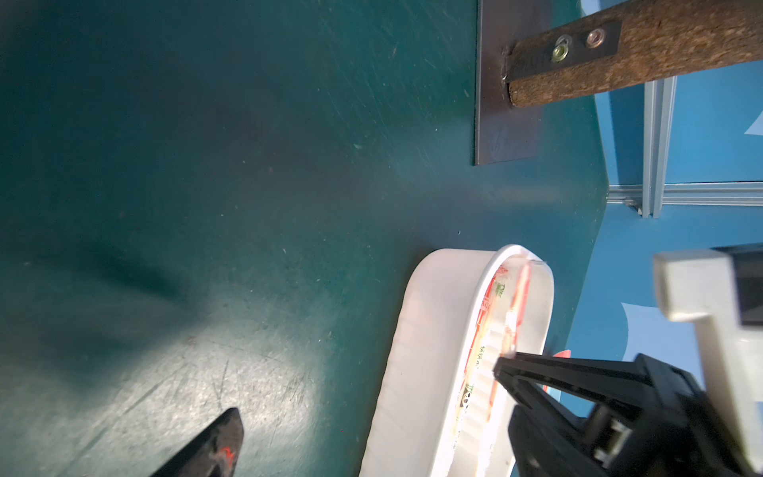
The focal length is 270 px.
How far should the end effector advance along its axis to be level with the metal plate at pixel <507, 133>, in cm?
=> ~21.6 centimetres.
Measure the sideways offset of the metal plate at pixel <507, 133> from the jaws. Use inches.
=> 5.0 inches to the right.
